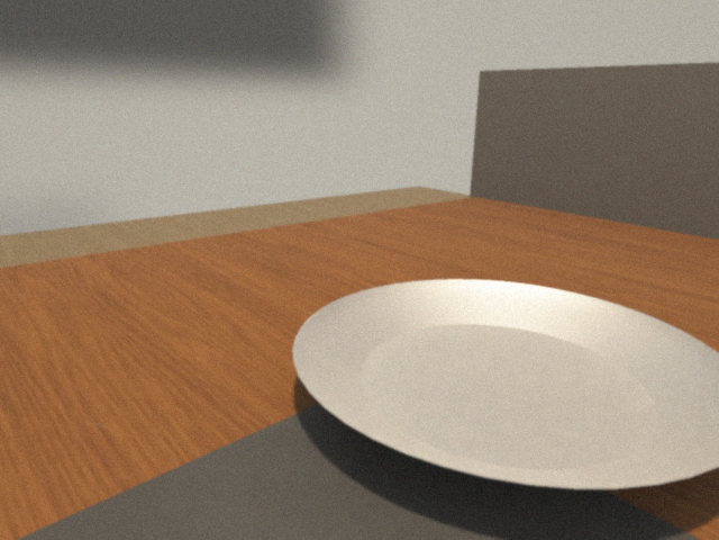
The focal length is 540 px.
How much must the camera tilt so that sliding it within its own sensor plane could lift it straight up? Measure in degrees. 17
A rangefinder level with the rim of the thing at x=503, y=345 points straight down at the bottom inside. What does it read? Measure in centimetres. 2.3
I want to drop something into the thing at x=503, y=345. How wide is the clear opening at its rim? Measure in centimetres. 24.9
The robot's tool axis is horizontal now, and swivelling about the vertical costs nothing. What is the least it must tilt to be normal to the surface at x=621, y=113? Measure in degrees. 0
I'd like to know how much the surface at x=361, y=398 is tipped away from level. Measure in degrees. 25
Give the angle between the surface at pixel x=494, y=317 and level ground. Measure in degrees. 26
